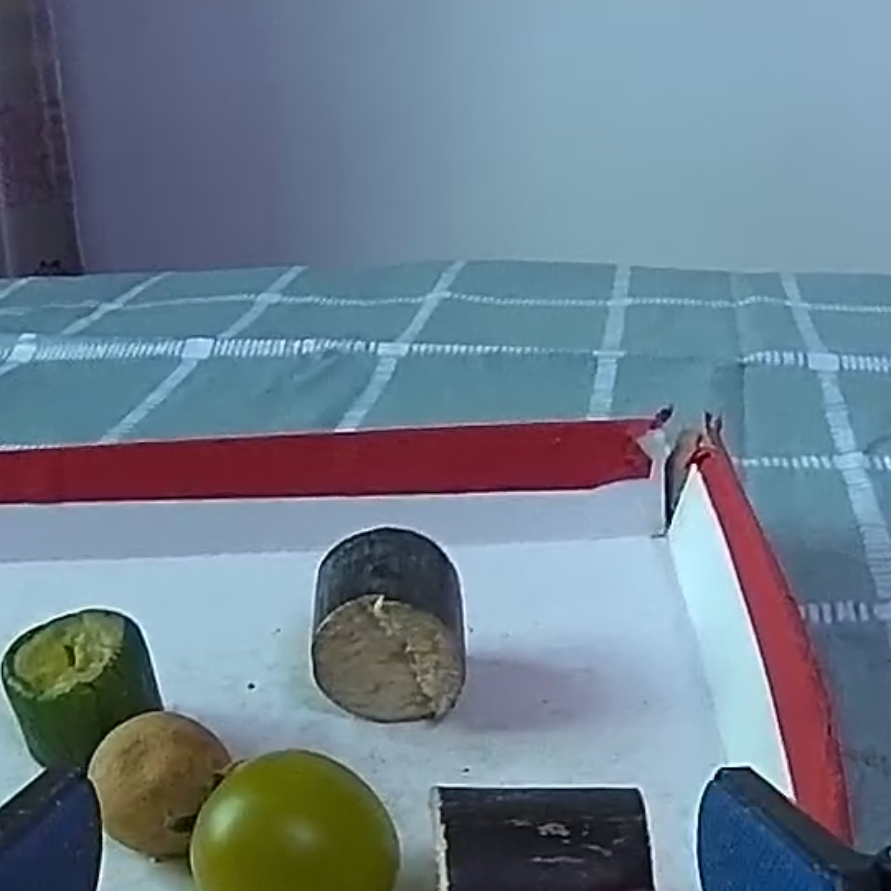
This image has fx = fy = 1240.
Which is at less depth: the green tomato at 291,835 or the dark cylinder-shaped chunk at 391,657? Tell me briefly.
Looks like the green tomato.

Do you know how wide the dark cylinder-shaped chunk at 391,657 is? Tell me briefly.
Approximately 1.3 in.

